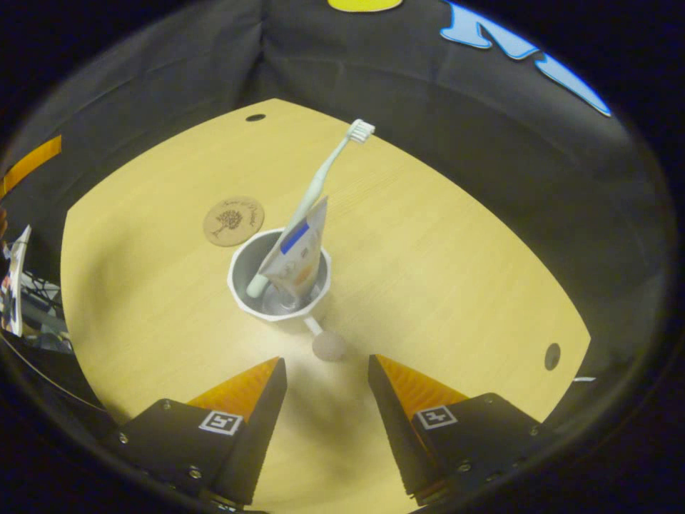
range to point 392,310 ... 0.242 meters
point 309,163 or point 443,316 in front ... point 443,316
farthest of point 210,264 and point 178,155 ... point 178,155
point 462,358 observed depth ... 0.221 meters
